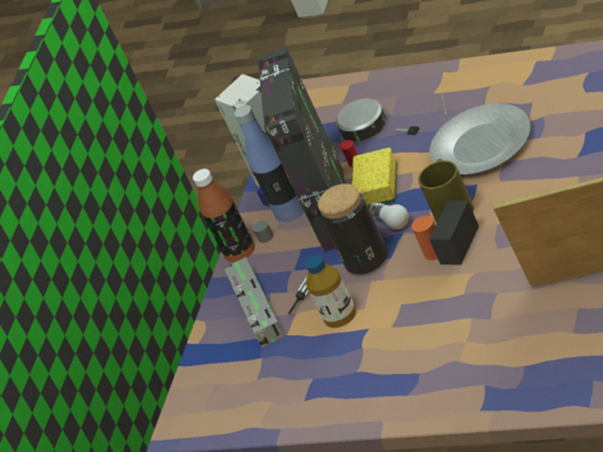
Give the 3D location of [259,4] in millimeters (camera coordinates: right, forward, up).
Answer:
(-101, 6422, 535)

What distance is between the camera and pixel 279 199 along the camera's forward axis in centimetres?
456.9

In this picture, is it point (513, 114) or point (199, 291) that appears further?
point (199, 291)

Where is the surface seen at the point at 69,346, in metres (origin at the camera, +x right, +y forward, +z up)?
(-0.409, 4.689, -0.212)

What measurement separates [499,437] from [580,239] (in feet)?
1.141

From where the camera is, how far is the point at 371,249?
4.391 meters

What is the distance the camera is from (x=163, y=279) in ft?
16.539

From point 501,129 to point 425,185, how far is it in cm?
21.9

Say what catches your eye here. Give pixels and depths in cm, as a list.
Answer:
- cylinder (424, 234): 435.1 cm
- box (298, 137): 434.9 cm

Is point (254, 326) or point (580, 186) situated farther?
point (254, 326)

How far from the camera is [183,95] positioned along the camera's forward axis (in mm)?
6249

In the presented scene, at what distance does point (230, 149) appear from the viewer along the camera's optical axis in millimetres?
6022

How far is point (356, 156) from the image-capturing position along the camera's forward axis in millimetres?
4604

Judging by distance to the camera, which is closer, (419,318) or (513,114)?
(419,318)

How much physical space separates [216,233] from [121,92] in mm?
534

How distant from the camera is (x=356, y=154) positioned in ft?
15.220

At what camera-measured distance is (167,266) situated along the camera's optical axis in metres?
5.060

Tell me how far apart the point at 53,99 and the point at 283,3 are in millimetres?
1740
